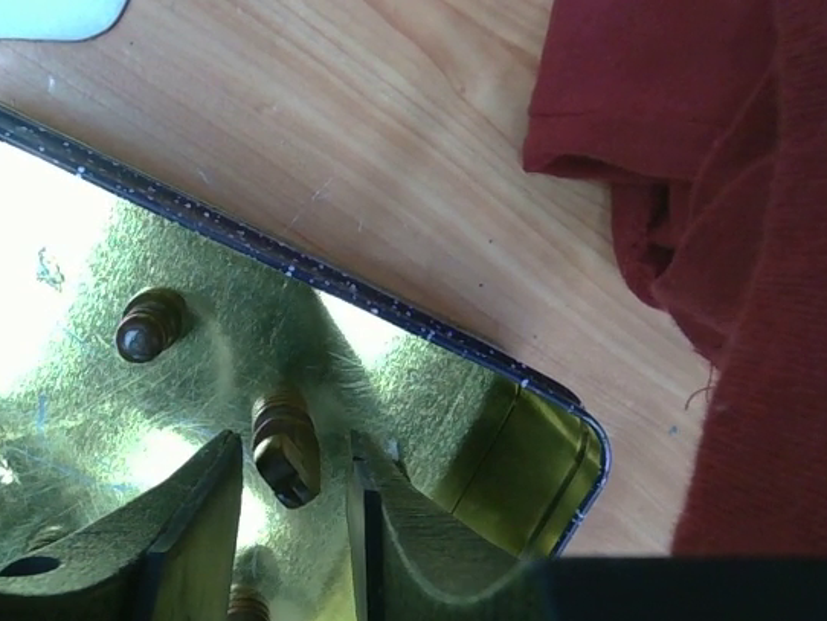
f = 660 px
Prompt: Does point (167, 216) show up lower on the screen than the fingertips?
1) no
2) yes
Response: 1

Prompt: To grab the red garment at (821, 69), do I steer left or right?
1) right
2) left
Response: 1

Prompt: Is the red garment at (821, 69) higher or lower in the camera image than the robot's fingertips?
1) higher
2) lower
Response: 1

